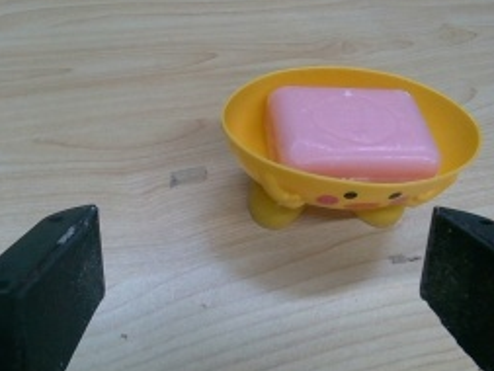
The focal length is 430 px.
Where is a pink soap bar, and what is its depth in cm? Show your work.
Pixel: (350, 131)
Edges: (271, 131), (431, 137)
Size in pixels = √((431 − 271)² + (137 − 131)²) = 160 px
Physical size ≈ 7.6 cm
Depth = focal length × physical size / size in pixels = 430 × 7.6 / 160 = 20.4 cm
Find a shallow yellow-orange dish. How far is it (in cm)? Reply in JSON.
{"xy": [288, 190], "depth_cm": 18.9}
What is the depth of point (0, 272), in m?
0.069
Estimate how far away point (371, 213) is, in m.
0.231
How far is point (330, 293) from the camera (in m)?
0.211
